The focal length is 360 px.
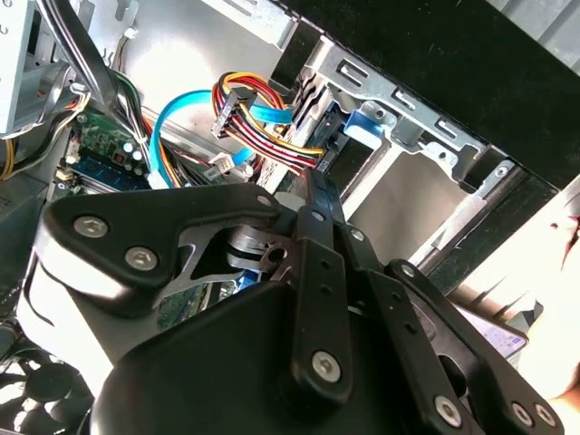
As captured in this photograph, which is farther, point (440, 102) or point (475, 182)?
point (475, 182)

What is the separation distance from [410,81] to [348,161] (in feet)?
0.159

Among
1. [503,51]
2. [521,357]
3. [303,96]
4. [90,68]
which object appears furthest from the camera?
[521,357]

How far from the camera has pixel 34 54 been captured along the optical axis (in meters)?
0.275

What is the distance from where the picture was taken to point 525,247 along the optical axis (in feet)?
1.250

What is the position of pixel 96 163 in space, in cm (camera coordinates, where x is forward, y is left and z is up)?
(30.7, 16.6, 4.5)

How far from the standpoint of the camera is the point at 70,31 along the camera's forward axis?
16.5cm

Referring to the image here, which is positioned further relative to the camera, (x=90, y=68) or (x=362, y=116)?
(x=90, y=68)

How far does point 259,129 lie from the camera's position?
156mm

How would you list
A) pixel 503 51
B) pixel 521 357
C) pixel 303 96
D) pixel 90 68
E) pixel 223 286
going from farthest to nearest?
pixel 521 357
pixel 223 286
pixel 303 96
pixel 90 68
pixel 503 51

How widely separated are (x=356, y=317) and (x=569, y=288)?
37.4 cm

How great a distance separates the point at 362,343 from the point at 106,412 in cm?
5.4

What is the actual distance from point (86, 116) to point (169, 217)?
0.267 m

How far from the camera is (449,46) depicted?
0.124 m

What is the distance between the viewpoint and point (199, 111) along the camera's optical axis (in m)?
0.311

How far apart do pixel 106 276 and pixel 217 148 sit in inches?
10.73

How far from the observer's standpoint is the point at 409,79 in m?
0.129

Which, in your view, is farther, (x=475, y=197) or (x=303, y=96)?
(x=303, y=96)

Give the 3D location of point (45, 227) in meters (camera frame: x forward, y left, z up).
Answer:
(0.068, 0.047, -0.002)

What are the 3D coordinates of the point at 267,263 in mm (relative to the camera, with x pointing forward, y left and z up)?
(111, 7, -15)

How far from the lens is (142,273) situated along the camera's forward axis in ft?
0.228

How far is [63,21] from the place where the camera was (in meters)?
0.162
